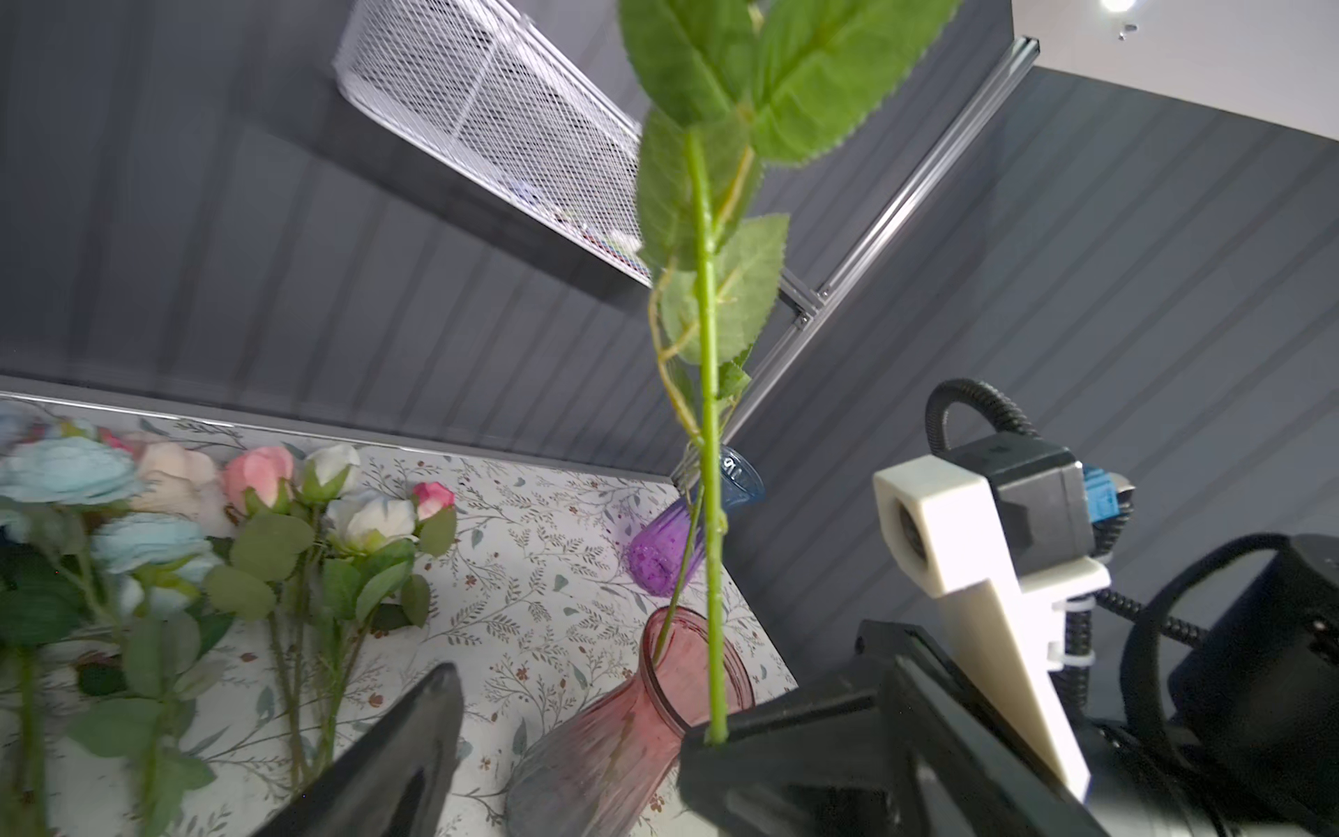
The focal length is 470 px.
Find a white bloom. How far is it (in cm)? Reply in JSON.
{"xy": [369, 518], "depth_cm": 43.8}
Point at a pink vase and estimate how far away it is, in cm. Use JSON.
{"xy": [588, 777], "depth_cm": 34.1}
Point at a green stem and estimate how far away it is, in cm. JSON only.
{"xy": [704, 228], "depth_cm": 11.8}
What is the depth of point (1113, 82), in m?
0.679
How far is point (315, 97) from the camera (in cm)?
40.1
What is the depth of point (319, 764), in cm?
33.6
